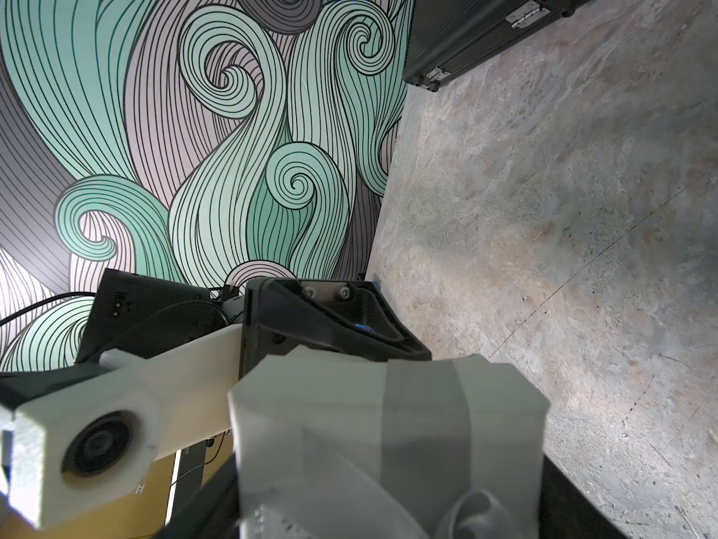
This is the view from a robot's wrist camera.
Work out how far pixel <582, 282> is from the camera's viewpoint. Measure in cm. about 22.4 centimeters
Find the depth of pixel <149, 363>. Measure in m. about 0.131 meters
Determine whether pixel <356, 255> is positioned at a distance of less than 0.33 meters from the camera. nope
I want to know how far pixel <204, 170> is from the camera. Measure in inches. about 24.7 inches
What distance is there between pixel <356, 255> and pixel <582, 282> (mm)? about 565 millimeters
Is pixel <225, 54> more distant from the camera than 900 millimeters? nope
